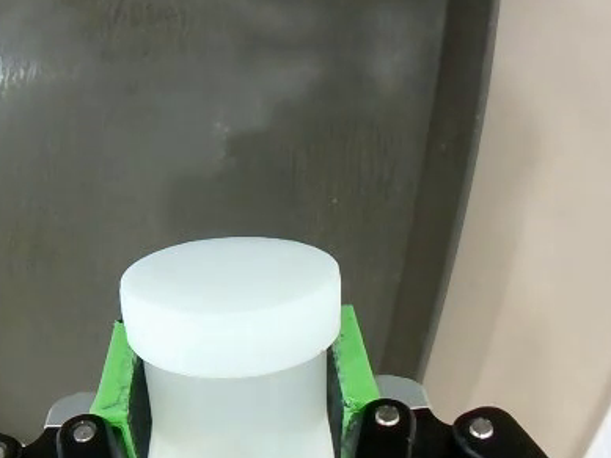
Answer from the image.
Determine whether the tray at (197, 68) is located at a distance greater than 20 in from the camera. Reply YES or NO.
NO
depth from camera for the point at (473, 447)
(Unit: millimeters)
94
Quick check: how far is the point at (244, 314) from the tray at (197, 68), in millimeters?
179
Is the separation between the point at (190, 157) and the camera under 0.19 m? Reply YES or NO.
NO
